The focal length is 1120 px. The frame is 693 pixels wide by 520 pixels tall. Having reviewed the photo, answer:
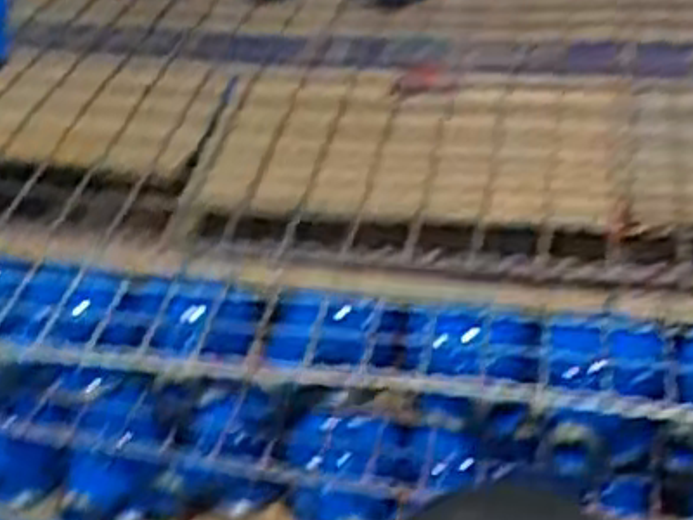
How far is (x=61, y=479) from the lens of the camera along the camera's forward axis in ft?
2.63

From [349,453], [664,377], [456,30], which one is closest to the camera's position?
[664,377]

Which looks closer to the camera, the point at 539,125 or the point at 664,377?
the point at 664,377

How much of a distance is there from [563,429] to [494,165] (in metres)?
0.17

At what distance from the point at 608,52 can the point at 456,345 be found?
0.881 ft

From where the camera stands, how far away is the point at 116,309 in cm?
75.6

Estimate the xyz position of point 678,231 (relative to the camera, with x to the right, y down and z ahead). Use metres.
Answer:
(0.182, -0.015, 0.648)

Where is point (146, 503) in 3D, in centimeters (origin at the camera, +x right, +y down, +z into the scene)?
(-14.8, 18.1, 81.3)

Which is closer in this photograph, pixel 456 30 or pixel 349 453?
pixel 349 453

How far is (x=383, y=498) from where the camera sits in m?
0.74

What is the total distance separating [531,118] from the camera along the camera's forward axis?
0.78 metres

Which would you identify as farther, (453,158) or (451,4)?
(451,4)

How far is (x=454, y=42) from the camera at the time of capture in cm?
89.4

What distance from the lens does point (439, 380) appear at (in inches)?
26.94

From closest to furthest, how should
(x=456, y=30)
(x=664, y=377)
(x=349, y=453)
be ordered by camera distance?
(x=664, y=377) < (x=349, y=453) < (x=456, y=30)

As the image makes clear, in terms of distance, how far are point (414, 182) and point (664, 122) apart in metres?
0.18

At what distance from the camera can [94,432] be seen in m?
0.78

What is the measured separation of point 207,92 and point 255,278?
0.15m

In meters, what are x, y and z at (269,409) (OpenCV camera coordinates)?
(-0.055, 0.107, 0.792)

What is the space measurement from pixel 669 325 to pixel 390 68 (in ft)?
0.94

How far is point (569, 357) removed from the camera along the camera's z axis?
0.71 metres

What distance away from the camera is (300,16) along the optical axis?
3.134 ft

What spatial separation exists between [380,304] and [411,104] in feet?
0.47
